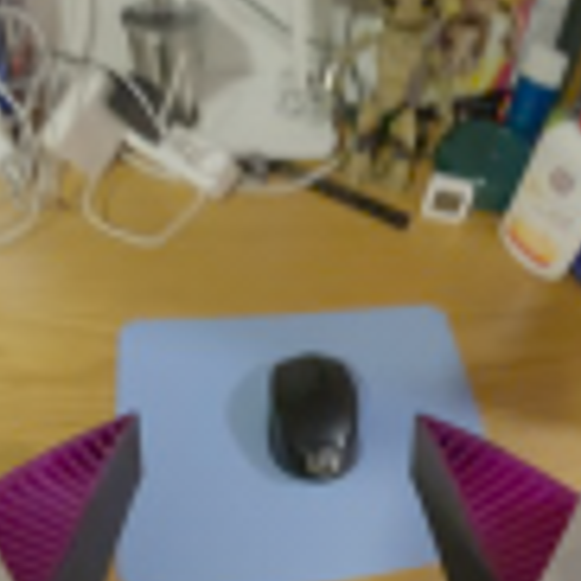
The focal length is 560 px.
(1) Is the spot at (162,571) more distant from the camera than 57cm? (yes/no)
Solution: No.
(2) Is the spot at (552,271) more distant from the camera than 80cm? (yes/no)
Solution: No.
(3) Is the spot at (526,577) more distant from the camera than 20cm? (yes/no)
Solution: No.
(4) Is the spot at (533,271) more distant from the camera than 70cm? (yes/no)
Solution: No.
